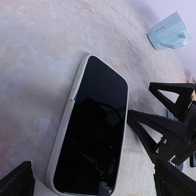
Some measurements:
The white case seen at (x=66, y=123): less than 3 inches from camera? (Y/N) N
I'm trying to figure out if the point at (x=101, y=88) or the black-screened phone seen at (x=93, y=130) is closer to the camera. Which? The black-screened phone seen at (x=93, y=130)
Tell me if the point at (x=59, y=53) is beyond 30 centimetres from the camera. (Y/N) N
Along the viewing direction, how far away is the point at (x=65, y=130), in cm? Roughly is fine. 12 centimetres
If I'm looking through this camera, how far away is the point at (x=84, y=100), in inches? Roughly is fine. 6 inches
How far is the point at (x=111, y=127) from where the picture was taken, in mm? 156 millimetres
